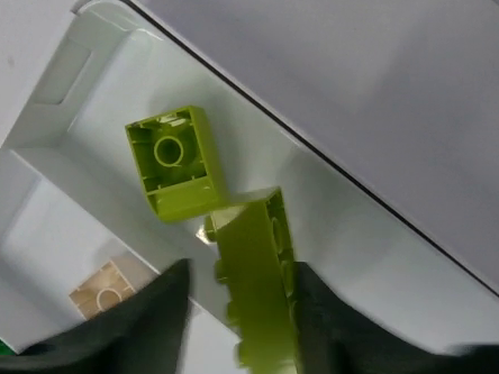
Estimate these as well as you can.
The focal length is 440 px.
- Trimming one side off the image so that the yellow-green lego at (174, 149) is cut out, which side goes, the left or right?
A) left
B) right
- A)
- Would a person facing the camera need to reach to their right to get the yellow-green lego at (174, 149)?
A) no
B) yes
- B)
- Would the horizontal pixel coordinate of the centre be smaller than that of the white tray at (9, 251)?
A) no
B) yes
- A)
